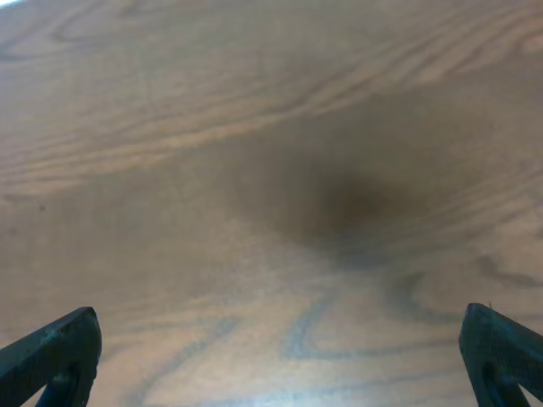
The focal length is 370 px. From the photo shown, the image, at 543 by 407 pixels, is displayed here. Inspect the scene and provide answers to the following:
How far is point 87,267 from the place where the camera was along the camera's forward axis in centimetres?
35.4

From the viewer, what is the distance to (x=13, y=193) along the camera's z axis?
1.324 feet

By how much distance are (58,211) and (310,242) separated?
265 millimetres

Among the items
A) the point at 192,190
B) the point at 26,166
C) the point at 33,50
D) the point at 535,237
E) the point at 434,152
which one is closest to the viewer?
the point at 535,237

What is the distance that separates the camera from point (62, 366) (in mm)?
81

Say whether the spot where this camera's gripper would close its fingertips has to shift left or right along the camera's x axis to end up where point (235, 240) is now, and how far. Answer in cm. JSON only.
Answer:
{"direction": "left", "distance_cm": 3.4}

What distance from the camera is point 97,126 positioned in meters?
0.42

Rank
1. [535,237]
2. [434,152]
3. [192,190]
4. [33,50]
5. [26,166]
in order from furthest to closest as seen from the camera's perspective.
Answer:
[33,50]
[26,166]
[192,190]
[434,152]
[535,237]

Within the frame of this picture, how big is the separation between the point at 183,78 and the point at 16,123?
0.697 feet

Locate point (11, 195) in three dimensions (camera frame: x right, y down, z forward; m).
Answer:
(-0.284, -0.009, 0.403)

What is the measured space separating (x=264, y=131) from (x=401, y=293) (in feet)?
0.66

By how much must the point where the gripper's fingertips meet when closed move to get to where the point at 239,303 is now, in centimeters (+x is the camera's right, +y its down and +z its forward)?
(-2.9, 5.2, 22.1)

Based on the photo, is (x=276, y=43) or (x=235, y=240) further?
(x=276, y=43)

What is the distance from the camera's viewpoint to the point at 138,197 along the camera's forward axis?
1.225 feet

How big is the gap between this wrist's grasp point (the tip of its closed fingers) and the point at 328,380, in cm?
21.8

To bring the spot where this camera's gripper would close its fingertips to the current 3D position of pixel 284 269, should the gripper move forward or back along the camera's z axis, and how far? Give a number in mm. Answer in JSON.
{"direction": "forward", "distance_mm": 225}

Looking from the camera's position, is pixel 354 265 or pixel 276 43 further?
pixel 276 43

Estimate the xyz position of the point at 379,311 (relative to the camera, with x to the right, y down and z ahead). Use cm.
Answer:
(8.7, 8.7, 29.4)

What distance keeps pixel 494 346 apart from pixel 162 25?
0.49 metres

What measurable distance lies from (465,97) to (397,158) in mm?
94

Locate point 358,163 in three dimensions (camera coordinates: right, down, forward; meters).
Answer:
(0.082, -0.038, 0.345)

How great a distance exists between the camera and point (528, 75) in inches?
13.66

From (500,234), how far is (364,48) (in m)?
0.23

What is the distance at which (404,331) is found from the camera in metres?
0.28

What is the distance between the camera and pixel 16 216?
39.1 cm

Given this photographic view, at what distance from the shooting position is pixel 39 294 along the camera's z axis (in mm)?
353

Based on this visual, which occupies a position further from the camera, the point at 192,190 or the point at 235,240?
the point at 192,190
